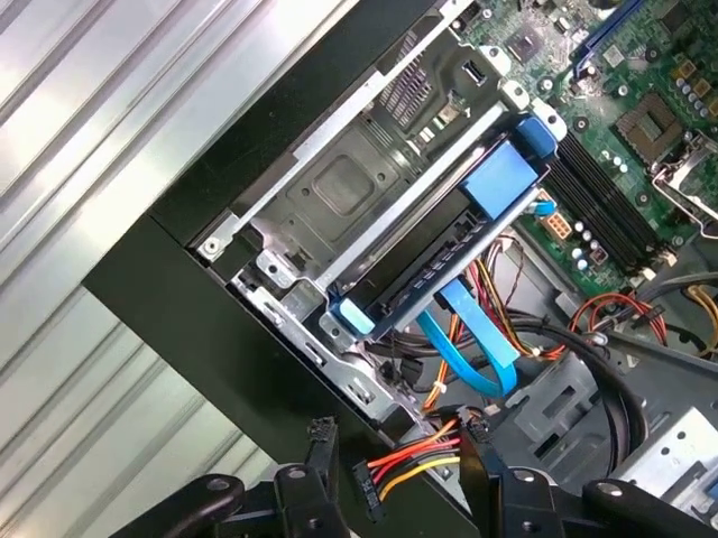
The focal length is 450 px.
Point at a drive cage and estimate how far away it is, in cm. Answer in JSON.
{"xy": [337, 192], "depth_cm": 33.4}
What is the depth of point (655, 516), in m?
0.09
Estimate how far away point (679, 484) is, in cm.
19.9
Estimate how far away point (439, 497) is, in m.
0.18
